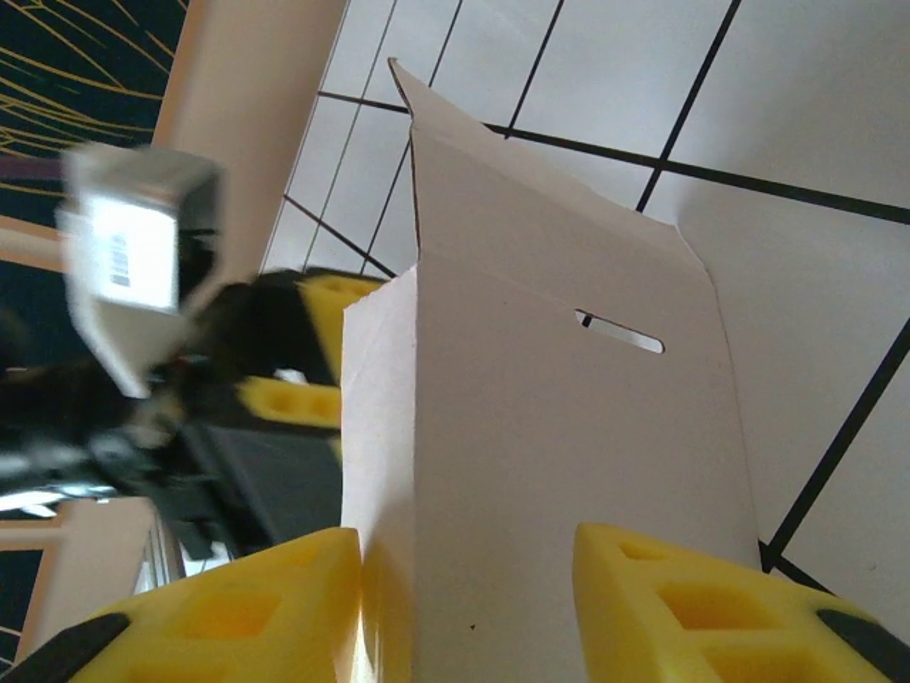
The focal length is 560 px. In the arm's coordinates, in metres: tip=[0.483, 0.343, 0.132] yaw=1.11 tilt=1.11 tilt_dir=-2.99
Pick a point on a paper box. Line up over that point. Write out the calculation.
Paper box: pixel (541, 429)
Going straight down, the gripper lands at: (467, 554)
Offset right in the image: about -0.003 m
Offset up in the image: about 0.025 m
Image right, in the arm's axes = (cos(yaw), sin(yaw)) = (cos(1.11), sin(1.11)) = (0.445, 0.896)
Image up, in the arm's axes = (-sin(yaw), cos(yaw)) = (-0.896, 0.445)
Move = offset right * image right + offset up * image up = -0.003 * (0.445, 0.896) + 0.025 * (-0.896, 0.445) = (-0.024, 0.008) m
Goal = tip + move = (0.483, 0.343) + (-0.024, 0.008) = (0.459, 0.351) m
Distance to move = sqrt((-0.024)^2 + 0.008^2) = 0.025 m
Lined up before the move (within 0.02 m)? 0.025 >= 0.02, so no
